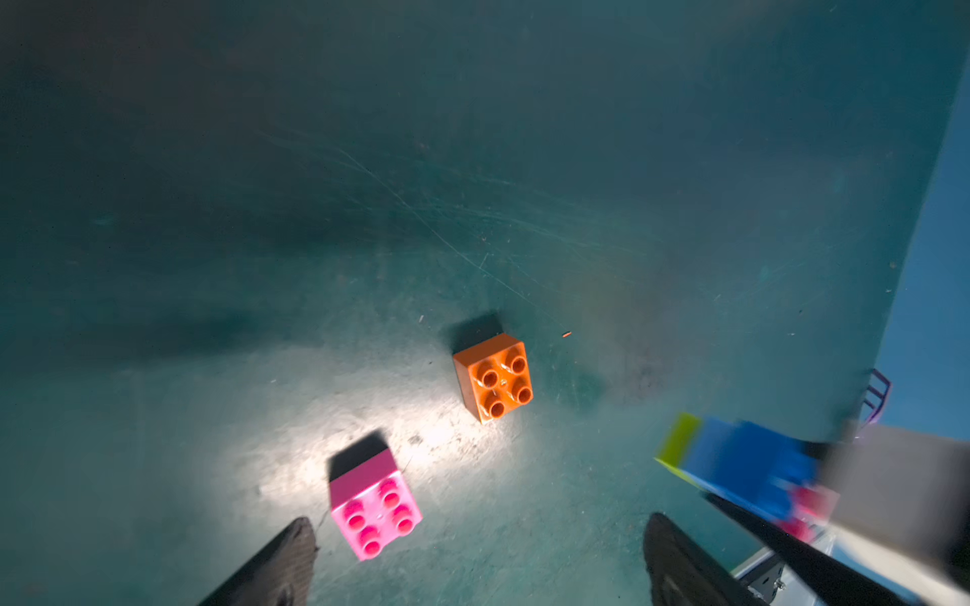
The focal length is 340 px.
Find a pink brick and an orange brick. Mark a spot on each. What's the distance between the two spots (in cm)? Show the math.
Pink brick: pixel (375, 512), depth ≈ 15.0 cm
Orange brick: pixel (490, 364), depth ≈ 16.1 cm
Offset in the image plane ≈ 7.8 cm
Depth offset = 16.1 − 15.0 = 1.1 cm
Total distance = √(offset in the image plane² + depth offset²) = √(7.8² + 1.1²) = 7.9 cm
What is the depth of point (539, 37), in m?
0.152
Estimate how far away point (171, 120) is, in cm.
10.7
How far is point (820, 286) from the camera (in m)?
0.329
